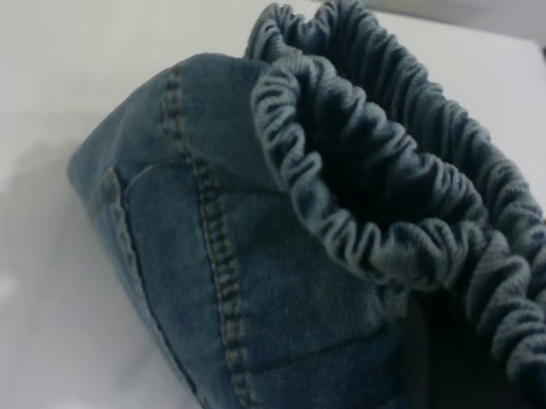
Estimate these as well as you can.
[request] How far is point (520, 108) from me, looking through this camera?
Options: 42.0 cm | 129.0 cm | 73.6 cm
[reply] 73.6 cm
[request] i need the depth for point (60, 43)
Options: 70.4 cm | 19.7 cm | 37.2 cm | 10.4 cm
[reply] 37.2 cm
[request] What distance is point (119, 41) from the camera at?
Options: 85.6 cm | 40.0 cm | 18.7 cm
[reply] 40.0 cm
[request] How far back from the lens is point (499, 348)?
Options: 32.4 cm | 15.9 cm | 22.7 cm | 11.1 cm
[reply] 11.1 cm
